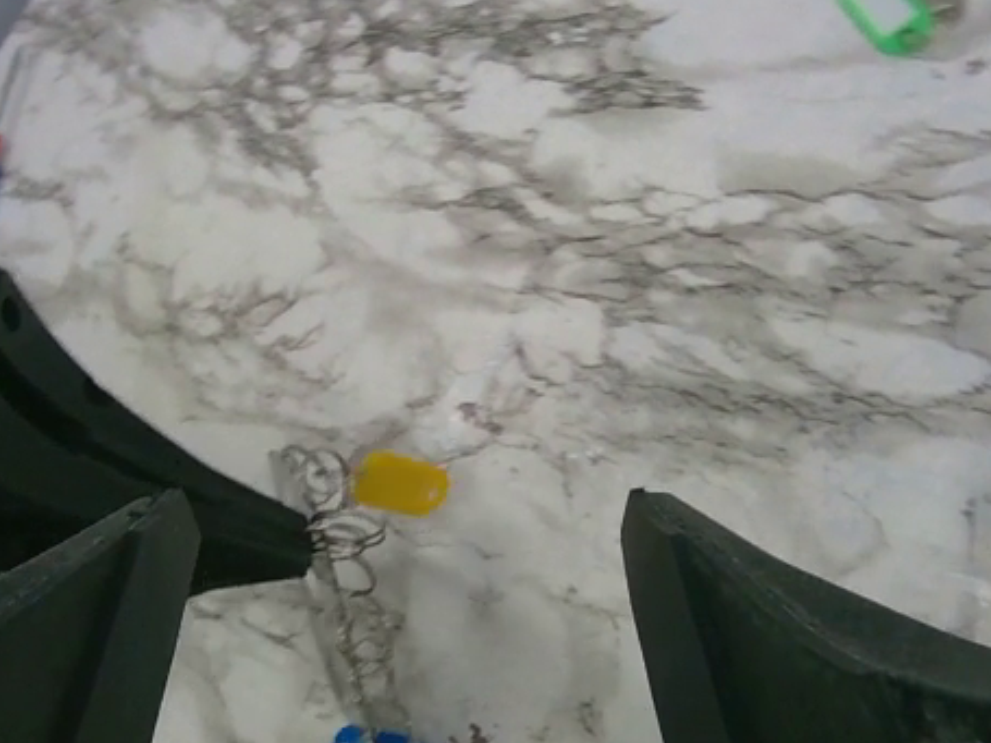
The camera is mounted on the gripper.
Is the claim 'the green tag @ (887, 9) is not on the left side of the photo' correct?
yes
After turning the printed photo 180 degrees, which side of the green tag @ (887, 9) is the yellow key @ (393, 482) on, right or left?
right
